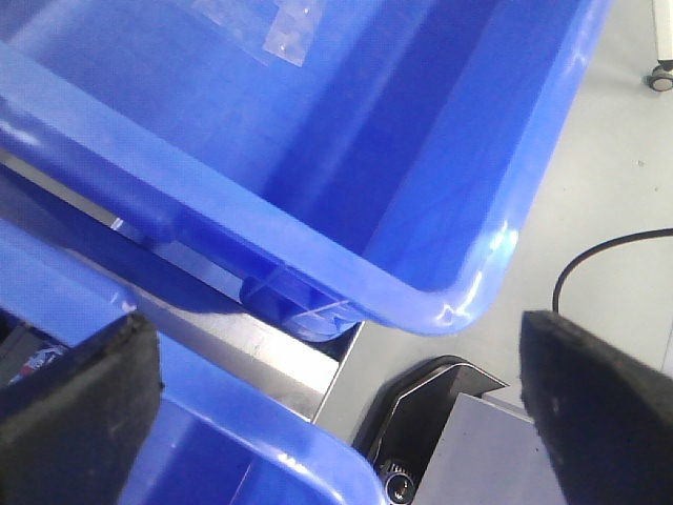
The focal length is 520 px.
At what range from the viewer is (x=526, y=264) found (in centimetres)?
110.6

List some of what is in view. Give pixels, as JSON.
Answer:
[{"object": "black cable", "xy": [585, 254]}]

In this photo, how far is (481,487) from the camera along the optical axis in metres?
0.673

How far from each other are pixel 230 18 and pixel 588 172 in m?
1.073

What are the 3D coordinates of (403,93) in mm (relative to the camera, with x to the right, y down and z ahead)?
(47, -99, 372)

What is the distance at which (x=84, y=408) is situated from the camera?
0.259ft

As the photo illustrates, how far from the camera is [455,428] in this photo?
0.774 meters

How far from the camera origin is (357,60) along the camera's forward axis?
367 mm

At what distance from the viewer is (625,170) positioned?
4.009 feet

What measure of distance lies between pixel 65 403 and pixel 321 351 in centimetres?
22.9

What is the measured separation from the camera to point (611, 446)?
3.04 inches

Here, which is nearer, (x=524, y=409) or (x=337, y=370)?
(x=524, y=409)

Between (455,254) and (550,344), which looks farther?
(455,254)

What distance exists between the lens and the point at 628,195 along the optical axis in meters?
1.207

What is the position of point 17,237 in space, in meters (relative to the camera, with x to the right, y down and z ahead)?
(-0.090, 0.002, 0.147)

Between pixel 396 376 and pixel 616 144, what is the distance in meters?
0.778

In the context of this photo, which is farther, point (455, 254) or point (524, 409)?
point (455, 254)

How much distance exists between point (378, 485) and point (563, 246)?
3.580ft
